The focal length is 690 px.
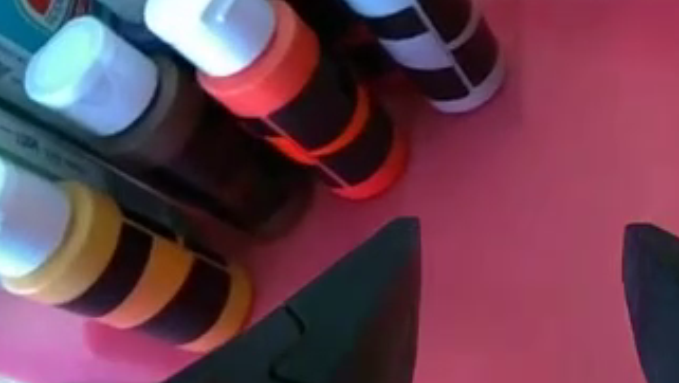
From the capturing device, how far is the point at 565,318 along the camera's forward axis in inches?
7.75

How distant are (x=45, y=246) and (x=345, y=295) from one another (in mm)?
137

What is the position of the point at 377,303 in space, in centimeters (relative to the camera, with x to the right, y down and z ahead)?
(0.5, 1.2, 7.9)

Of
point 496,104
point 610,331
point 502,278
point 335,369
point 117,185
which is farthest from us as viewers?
point 117,185

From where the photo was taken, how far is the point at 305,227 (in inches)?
10.28

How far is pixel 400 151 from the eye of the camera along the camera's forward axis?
24.4 centimetres

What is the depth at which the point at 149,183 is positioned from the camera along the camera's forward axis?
0.761ft

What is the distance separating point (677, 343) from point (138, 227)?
170mm

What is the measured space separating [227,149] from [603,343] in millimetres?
130

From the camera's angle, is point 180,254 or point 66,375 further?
point 66,375

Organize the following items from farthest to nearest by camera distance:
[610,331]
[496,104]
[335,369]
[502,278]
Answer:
1. [496,104]
2. [502,278]
3. [610,331]
4. [335,369]

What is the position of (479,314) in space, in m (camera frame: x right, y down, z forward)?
(0.043, 0.038, 0.212)

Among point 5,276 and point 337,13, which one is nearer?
point 5,276

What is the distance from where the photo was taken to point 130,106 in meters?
0.201

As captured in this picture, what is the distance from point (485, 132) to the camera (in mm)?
237

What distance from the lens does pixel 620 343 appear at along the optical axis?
18.6cm

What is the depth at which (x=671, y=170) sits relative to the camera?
19.6 cm

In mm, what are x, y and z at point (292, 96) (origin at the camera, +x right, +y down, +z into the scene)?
(-13, -27, 199)

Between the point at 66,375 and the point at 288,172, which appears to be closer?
the point at 288,172

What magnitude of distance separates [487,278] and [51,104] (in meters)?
0.133

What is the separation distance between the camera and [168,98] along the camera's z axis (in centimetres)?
20.8

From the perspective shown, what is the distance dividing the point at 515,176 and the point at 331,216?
0.070m

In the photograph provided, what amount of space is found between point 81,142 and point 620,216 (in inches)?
7.36
